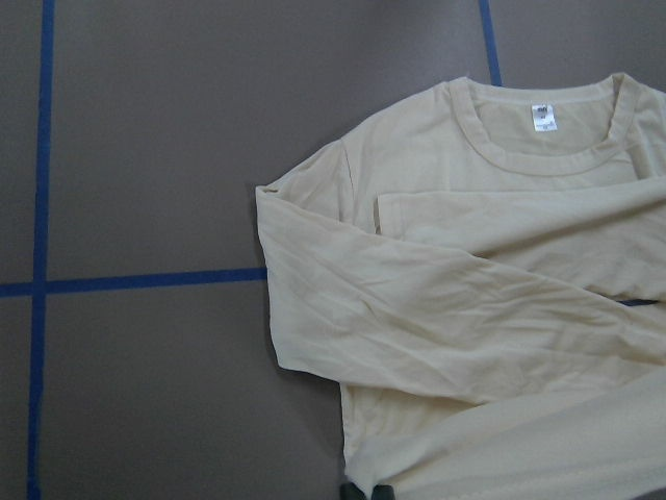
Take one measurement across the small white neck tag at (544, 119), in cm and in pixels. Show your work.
Real size ≈ 2.6 cm
Endpoints: (542, 104), (546, 130)
Size in the image = √((546 − 542)² + (130 − 104)²) = 26 px
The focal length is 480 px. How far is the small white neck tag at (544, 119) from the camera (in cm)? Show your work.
Distance = focal length × real size ÷ size in the image = 480 × 2.6 ÷ 26 = 48.0 cm
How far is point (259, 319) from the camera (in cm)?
38.7
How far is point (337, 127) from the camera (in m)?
0.43
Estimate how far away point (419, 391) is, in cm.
38.5
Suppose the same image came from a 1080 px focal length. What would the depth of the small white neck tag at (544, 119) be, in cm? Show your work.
Distance = focal length × real size ÷ size in the image = 1080 × 2.6 ÷ 26 = 108.0 cm
